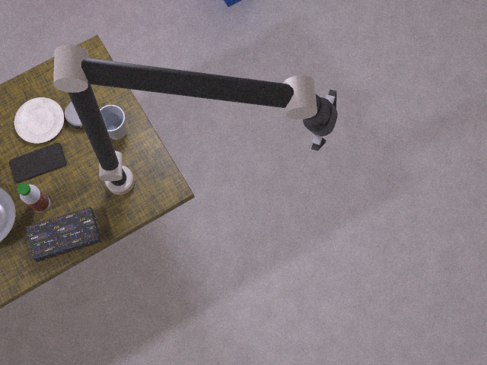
1. how far away is the bottle at pixel (33, 198) from the camera in this shot
A) 3.2 meters B) 0.8 meters C) 1.6 meters
C)
2. Give the 3D distance separating the cup at pixel (114, 121) and the bottle at pixel (33, 198).
A) 0.2 meters B) 0.1 meters C) 0.3 meters
C)
3. In the actual world, the spot at pixel (52, 157) is how far from the spot at pixel (118, 163)?
A) 0.3 meters B) 0.1 meters C) 0.5 meters
A)
4. Which of the spot at pixel (330, 351) and the plate at pixel (39, 120) is at the greater distance from the camera?
A) the plate at pixel (39, 120) B) the spot at pixel (330, 351)
B)
5. Work out how far the spot at pixel (34, 150) is from the plate at pixel (39, 120). A rough figure will do.
0.1 meters
